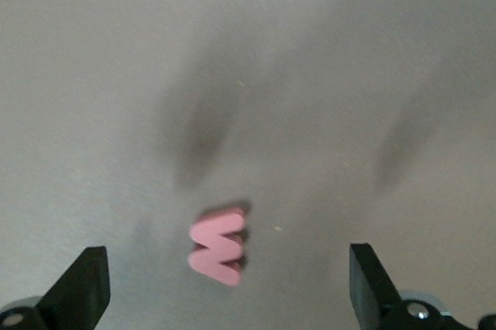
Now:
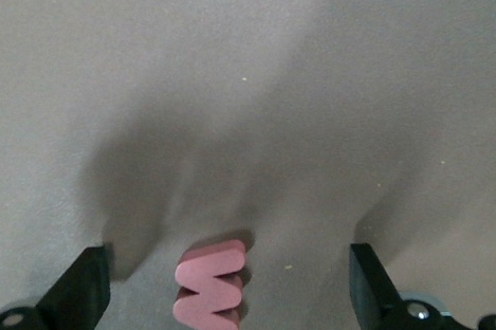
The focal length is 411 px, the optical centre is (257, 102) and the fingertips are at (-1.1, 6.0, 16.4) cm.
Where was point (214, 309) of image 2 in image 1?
[220, 260]
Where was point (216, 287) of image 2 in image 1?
[222, 243]
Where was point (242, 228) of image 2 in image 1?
[243, 198]
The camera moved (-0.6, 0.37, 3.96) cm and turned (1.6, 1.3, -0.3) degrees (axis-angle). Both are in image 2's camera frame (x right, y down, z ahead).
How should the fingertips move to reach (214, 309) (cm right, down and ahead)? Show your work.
Match in image 1: (220, 260)
Lens distortion: small
Corrected for the turn = (220, 260) rotated by (-1.6, -1.3, 0.3) degrees = (209, 273)
Shift in y = 273 - 309 = -36 px
Pixels from centre = 273 - 102 = 171 px
Depth = (focal length * move down - pixels from centre * move ahead) / shift = (411 * 0.37 - 171 * 3.96) / (-36) = (152.07 - 677.16) / (-36) = -525.09 / (-36) = 14.6 cm
Right of the camera = (x - centre x) * depth / focal length = (214 - 257) * 14.6 / 411 = -1.5 cm
Down from the camera = (y - centre y) * depth / focal length = (309 - 102) * 14.6 / 411 = 7.4 cm
From the fingertips = (right, down, depth) - fingertips = (-1.5, 7.4, 14.6) - (-1.1, 6.0, 16.4) = (-0.4, 1.4, -1.8) cm
If I closed now, would that point be between the fingertips? maybe
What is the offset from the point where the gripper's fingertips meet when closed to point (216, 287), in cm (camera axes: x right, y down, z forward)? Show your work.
Match in image 1: (222, 243)
Lens distortion: small
Corrected for the turn = (222, 243) rotated by (-1.6, -1.3, 0.3) degrees = (211, 256)
Shift in y = 256 - 287 = -31 px
Pixels from centre = 256 - 102 = 154 px
Depth = (focal length * move down - pixels from centre * move ahead) / shift = (411 * 0.37 - 154 * 3.96) / (-31) = (152.07 - 609.84) / (-31) = -457.77 / (-31) = 14.8 cm
Right of the camera = (x - centre x) * depth / focal length = (216 - 257) * 14.8 / 411 = -1.5 cm
Down from the camera = (y - centre y) * depth / focal length = (287 - 102) * 14.8 / 411 = 6.7 cm
From the fingertips = (right, down, depth) - fingertips = (-1.5, 6.7, 14.8) - (-1.1, 6.0, 16.4) = (-0.4, 0.7, -1.6) cm
If I closed now, would that point be between the fingertips? yes
